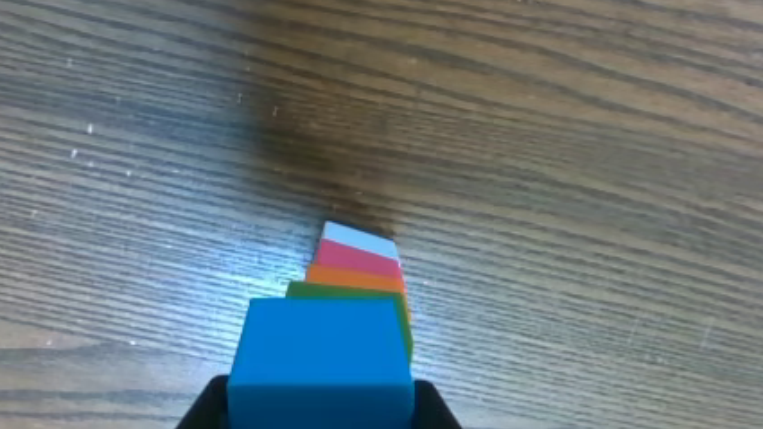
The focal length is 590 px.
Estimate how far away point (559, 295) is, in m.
0.212
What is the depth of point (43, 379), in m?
0.229
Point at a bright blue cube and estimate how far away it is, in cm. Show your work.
Location: (318, 390)
Opposite edges: (228, 411), (412, 411)
Apparent size = 412 - 228 = 184 px
Physical size ≈ 2.7 cm
Distance from the camera = focal length × physical size / apparent size = 590 × 2.7 / 184 = 8.7 cm
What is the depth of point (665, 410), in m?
0.220
